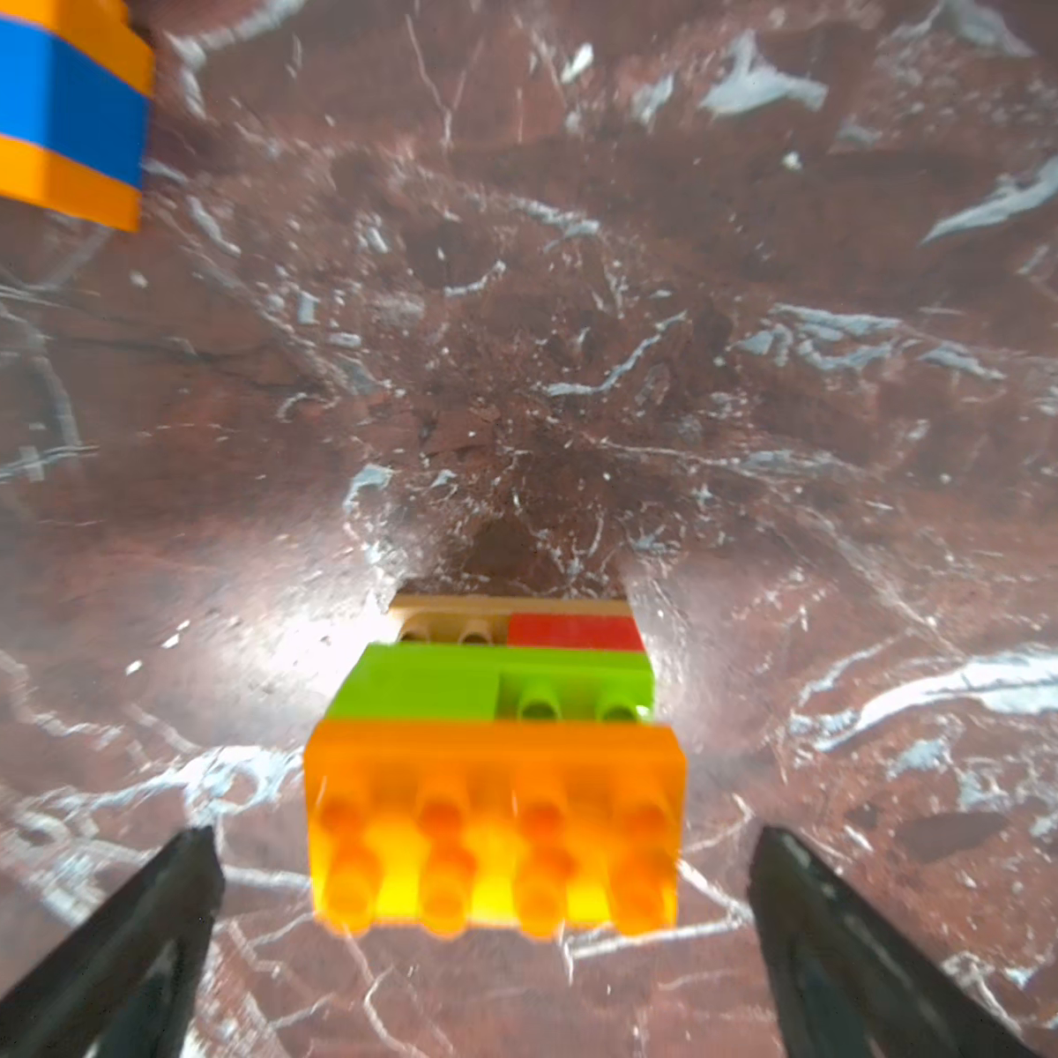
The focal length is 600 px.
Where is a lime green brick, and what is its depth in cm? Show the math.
Location: (409, 681)
Edges: (345, 680), (653, 684)
Size in pixels = sqrt((653 - 345)^2 + (684 - 680)^2) = 308 px
Actual size: about 6.3 cm
Depth = focal length * actual size / size in pixels = 600 * 6.3 / 308 = 12.3 cm
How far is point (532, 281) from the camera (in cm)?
14.4
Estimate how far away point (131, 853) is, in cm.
19.5
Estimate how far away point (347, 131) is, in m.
0.14
